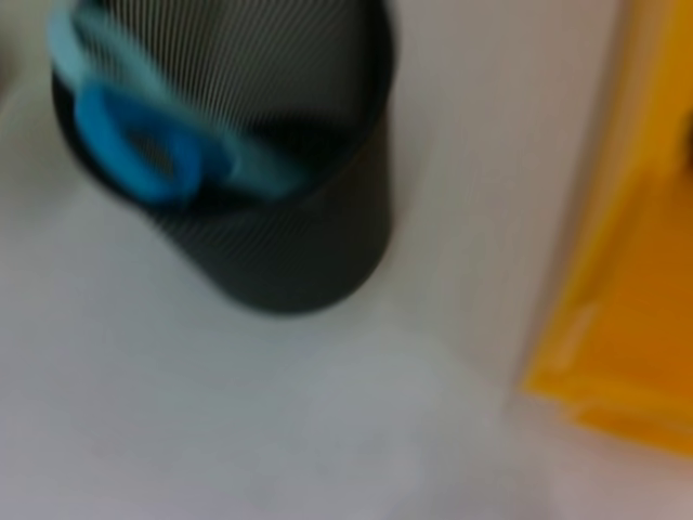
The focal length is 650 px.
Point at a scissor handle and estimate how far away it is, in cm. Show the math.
Pixel: (109, 114)
Endpoints: (76, 118), (202, 182)
Size in the image = sqrt((202 - 76)^2 + (182 - 118)^2) = 141 px
True size: about 3.3 cm
Depth = focal length * true size / size in the image = 650 * 3.3 / 141 = 15.2 cm
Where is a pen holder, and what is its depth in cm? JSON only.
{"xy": [295, 73], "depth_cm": 22.2}
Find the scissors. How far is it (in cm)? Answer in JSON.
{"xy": [138, 103], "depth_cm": 15.6}
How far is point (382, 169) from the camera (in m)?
0.19
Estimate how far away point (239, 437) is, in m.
0.23
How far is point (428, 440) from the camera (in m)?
0.23
